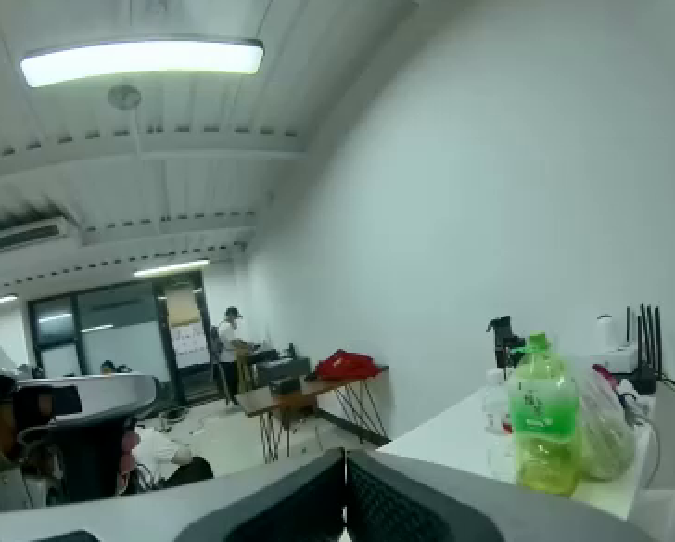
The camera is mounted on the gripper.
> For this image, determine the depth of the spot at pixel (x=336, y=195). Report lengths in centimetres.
about 222.9 cm
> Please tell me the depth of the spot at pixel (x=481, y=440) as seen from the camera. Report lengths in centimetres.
about 59.6 cm
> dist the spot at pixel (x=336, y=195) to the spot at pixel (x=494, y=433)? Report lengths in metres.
about 2.034 m
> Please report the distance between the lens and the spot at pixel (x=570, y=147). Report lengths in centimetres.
about 81.9 cm
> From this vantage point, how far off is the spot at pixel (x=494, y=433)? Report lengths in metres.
about 0.428 m
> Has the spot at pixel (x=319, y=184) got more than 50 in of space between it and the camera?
yes
